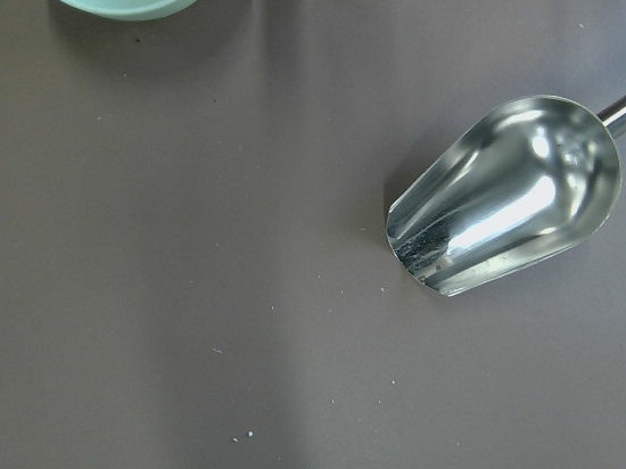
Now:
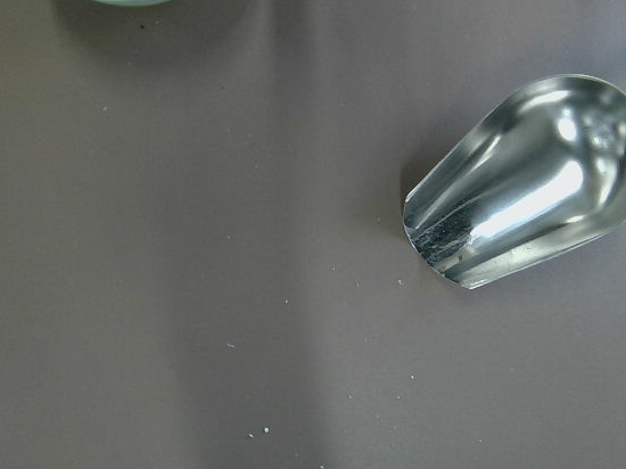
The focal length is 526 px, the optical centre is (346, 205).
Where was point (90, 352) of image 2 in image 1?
[77, 356]
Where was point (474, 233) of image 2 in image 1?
[451, 244]
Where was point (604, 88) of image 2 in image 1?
[575, 109]
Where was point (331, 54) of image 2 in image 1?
[320, 71]
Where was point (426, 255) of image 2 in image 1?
[407, 264]
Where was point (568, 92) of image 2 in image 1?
[542, 112]
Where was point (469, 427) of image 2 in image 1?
[447, 430]
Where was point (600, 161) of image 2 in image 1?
[571, 176]
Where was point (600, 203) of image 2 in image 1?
[571, 216]
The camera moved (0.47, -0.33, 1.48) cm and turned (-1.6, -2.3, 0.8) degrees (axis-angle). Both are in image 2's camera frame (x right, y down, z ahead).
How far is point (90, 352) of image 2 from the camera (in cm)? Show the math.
Same point in image 1: (77, 356)
Lens distortion: small
With the camera's turn undone = (77, 356) rotated by (1.6, 2.3, -0.8) degrees = (107, 341)
Disparity in x = 107 − 90 = 17 px
Pixels from centre = 107 − 346 = -239 px
Depth = (focal length × move right − pixels from centre × move ahead) / disparity = (526 × 0.47 − (-239) × 1.48) / 17 = (247.22 − (-353.72)) / 17 = 600.94 / 17 = 35.3 cm
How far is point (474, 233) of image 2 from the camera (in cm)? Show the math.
Same point in image 1: (451, 244)
Lens distortion: small
With the camera's turn undone = (451, 244) rotated by (1.6, 2.3, -0.8) degrees = (473, 228)
Disparity in y = 228 − 233 = -5 px, too small to triangulate
Depth by eye ≈ 32.6 cm
